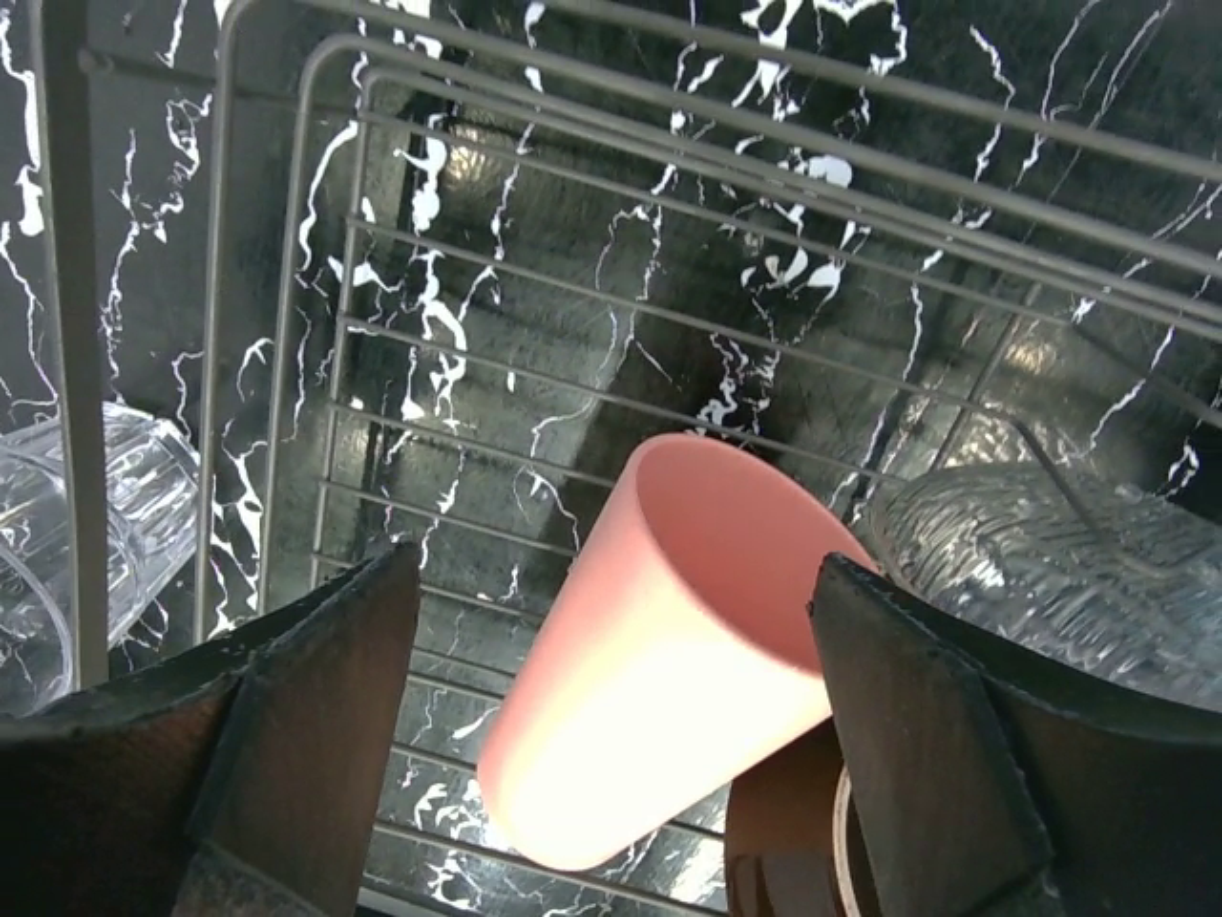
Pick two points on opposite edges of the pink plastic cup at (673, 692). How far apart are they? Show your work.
Physical size ≈ 13.9 cm
Edge pixels: (585, 868), (784, 475)
Apparent size = sqrt((784 - 585)^2 + (868 - 475)^2) = 441 px
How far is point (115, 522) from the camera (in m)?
0.238
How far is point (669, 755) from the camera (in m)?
0.189
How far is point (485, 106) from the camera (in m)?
0.222
